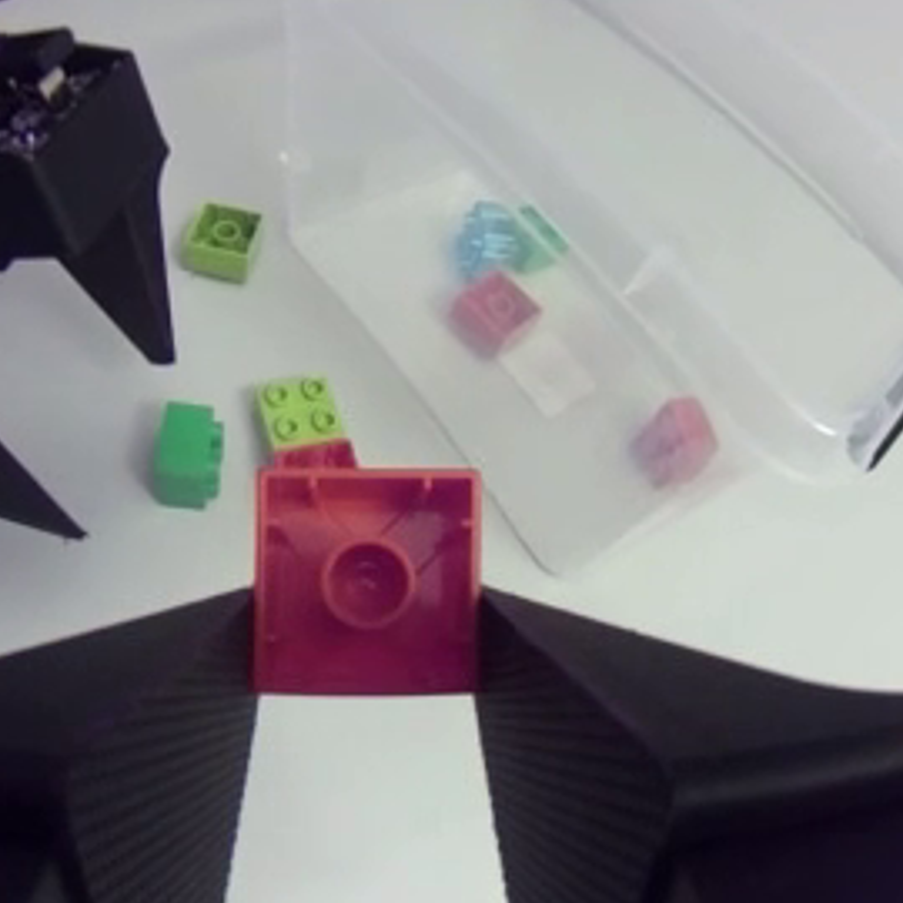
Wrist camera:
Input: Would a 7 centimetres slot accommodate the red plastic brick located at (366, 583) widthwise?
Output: Yes.
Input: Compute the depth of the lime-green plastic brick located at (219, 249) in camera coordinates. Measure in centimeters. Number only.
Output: 35
